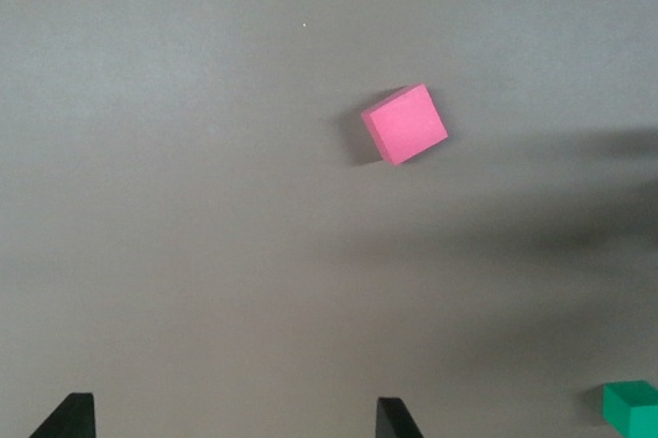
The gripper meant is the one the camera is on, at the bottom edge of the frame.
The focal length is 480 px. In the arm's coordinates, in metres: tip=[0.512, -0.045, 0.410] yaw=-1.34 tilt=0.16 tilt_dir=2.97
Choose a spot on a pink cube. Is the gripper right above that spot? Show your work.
Pink cube: pixel (405, 125)
Where the gripper would land: (278, 213)
Error right in the image ≈ 0.130 m
Error up in the image ≈ 0.098 m
Image right, in the arm's axes = (cos(yaw), sin(yaw)) = (cos(-1.34), sin(-1.34)) = (0.229, -0.973)
Image up, in the arm's axes = (-sin(yaw), cos(yaw)) = (0.973, 0.229)
Move = error right · image right + error up · image up = 0.130 · (0.229, -0.973) + 0.098 · (0.973, 0.229) = (0.125, -0.104) m
New position = tip + move = (0.512, -0.045) + (0.125, -0.104) = (0.637, -0.149) m
Length of the move = √(0.125² + (-0.104)²) = 0.163 m
Lined up (within 0.02 m)? 0.163 ≥ 0.02, so no
